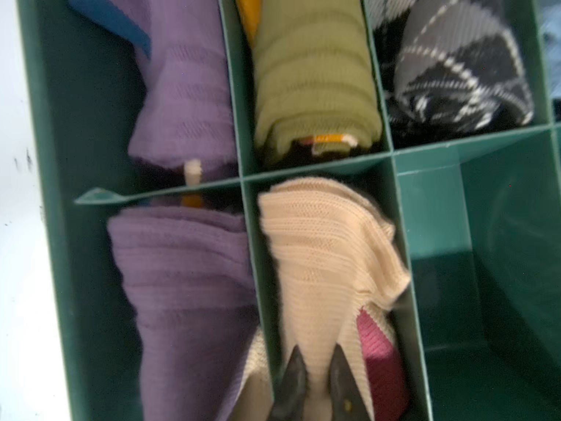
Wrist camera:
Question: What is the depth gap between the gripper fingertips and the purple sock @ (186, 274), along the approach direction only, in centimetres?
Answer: 0.8

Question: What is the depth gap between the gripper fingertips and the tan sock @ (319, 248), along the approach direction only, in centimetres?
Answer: 1.1

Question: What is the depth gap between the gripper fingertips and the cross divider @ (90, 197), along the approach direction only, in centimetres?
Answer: 2.1

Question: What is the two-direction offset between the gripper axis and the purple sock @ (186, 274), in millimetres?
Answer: left 44, then up 32

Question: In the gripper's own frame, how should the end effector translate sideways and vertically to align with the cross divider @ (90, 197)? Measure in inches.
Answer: left 3.1, then up 2.1

